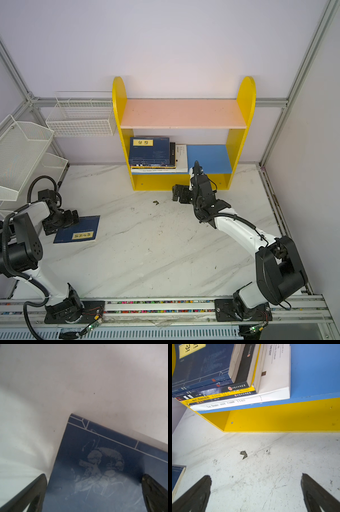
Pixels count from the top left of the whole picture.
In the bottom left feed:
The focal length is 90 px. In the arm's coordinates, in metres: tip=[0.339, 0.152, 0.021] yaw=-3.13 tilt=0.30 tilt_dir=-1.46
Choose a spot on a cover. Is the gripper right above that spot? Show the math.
Cover: at (107, 467)
Where the gripper would land: (93, 481)
Gap right in the image ≈ 0.014 m
Gap up in the image ≈ 0.014 m
Image right, in the arm's axes = (cos(yaw), sin(yaw)) = (cos(-3.13), sin(-3.13)) = (-1.000, -0.012)
Image up, in the arm's axes = (-sin(yaw), cos(yaw)) = (0.012, -1.000)
Move = gap right × image right + gap up × image up = 0.014 × (-1.000, -0.012) + 0.014 × (0.012, -1.000) = (-0.014, -0.014) m
New position = tip + move = (0.339, 0.152) + (-0.014, -0.014) = (0.325, 0.138) m
Distance to move = √((-0.014)² + (-0.014)²) = 0.01980 m
Lined up (within 0.02 m)? 0.01980 < 0.02, so yes
